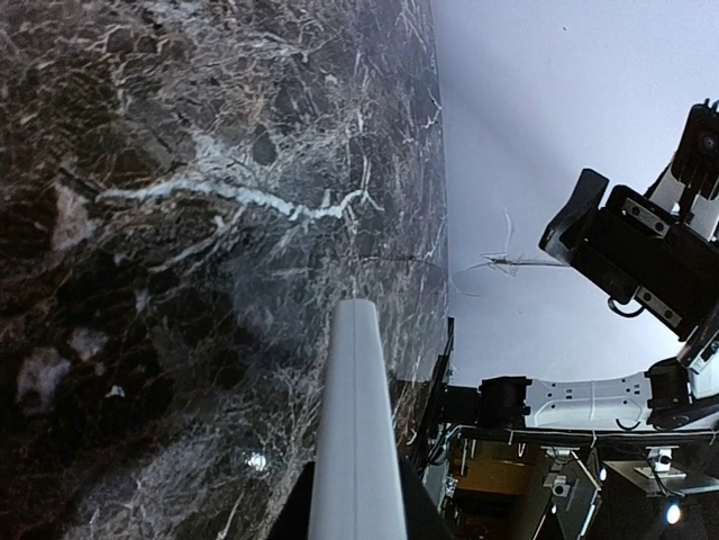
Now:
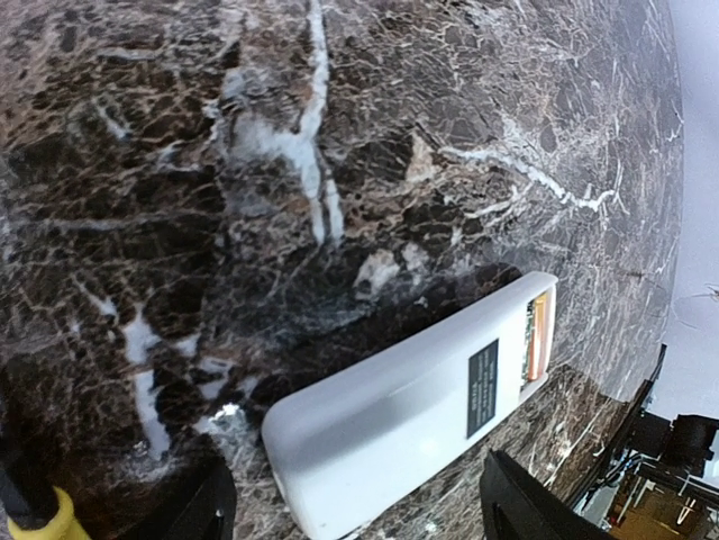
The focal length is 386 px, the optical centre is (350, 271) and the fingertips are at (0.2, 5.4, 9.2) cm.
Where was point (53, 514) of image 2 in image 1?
out of view
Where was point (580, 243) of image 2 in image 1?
[324, 257]
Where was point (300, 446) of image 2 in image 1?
out of view
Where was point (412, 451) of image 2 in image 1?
out of view
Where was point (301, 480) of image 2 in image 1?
out of view
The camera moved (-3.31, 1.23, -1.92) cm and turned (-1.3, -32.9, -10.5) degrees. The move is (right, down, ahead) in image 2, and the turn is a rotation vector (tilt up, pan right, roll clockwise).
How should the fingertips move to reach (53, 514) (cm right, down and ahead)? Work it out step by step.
Same point in image 1: out of view, so can't triangulate
Depth by eye ≈ 5.6 cm
Right of the camera ≈ -6.6 cm
Down from the camera ≈ 5.4 cm
From the fingertips = (right, down, depth) − fingertips = (-6.6, 5.4, 5.6) − (0.2, 5.4, 9.2) = (-6.8, 0.0, -3.6) cm
Is that point where the fingertips would close? no
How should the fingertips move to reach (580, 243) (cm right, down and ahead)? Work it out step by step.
Same point in image 1: (324, 257)
Lens distortion: too large to triangulate
Depth by eye ≈ 19.2 cm
Right of the camera ≈ 13.0 cm
Down from the camera ≈ -1.6 cm
From the fingertips = (right, down, depth) − fingertips = (13.0, -1.6, 19.2) − (0.2, 5.4, 9.2) = (12.8, -7.0, 10.0) cm
Is that point where the fingertips would close? no
